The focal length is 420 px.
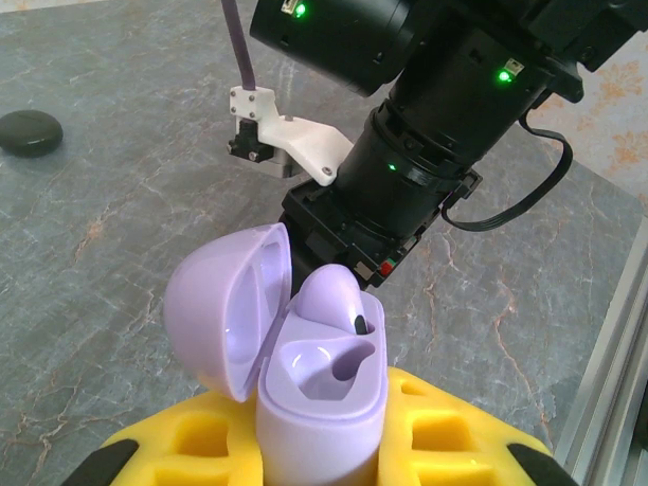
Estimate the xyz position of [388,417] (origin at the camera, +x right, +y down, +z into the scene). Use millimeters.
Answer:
(10, 28, 67)

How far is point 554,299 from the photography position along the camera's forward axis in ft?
1.319

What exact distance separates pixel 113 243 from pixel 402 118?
9.48 inches

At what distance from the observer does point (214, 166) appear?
39.8cm

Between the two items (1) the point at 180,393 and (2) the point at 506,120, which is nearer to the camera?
(2) the point at 506,120

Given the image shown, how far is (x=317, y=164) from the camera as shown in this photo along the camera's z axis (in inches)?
8.98

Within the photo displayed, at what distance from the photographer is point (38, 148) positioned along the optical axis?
1.125ft

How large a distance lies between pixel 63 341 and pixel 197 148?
21.8 cm

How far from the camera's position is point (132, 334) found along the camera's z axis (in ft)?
0.903

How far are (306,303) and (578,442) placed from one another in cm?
33.3

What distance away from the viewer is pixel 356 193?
21.8 centimetres

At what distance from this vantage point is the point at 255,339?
0.240ft

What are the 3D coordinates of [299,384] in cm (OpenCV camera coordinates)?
(-0.4, 2.3, 6.9)

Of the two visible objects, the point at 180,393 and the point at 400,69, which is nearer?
the point at 400,69

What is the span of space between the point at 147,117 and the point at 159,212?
132 mm

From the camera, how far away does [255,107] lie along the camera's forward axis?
0.228m

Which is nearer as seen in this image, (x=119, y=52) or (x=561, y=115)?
(x=119, y=52)

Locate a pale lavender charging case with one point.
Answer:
(322, 400)
